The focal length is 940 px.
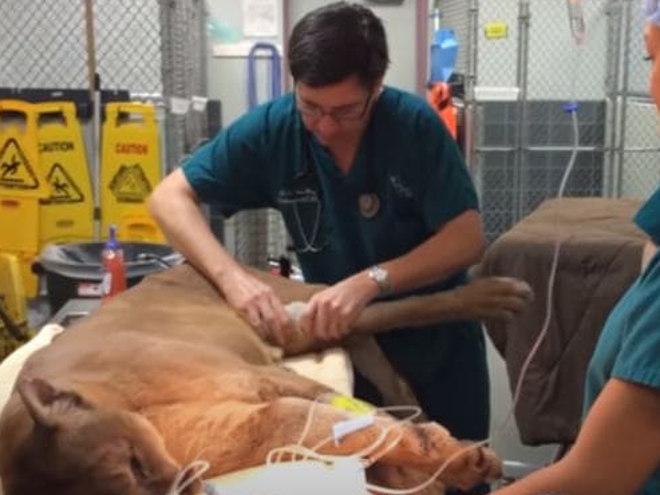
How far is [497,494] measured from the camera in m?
0.87

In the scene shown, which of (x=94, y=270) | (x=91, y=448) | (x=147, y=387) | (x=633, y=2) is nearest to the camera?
(x=91, y=448)

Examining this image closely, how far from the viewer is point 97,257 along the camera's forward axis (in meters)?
2.64

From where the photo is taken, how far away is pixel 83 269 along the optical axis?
8.07ft

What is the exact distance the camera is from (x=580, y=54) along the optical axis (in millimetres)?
5629

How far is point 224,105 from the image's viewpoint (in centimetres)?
575

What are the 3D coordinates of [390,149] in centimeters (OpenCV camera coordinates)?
(11, -18, 172)

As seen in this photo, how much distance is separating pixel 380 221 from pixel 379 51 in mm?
347

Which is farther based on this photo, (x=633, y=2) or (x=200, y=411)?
(x=633, y=2)

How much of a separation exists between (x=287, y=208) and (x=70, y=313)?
65 centimetres

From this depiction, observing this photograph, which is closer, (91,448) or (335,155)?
(91,448)

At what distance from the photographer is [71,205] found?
3.87m

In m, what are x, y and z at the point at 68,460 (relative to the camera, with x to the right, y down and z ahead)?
(-0.27, 0.22, 1.00)

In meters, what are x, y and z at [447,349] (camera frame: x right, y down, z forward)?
(0.23, 0.20, 1.82)

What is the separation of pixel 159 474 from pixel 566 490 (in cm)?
44

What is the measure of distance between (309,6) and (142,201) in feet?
8.45

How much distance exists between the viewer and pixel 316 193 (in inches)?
69.9

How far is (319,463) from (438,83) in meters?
4.63

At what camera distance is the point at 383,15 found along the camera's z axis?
5981 mm

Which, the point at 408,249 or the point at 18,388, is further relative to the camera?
the point at 408,249

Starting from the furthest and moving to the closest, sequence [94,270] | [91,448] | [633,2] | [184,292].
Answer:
[633,2], [94,270], [184,292], [91,448]

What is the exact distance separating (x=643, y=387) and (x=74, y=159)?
3.31 meters

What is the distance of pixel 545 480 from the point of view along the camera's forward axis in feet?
2.81
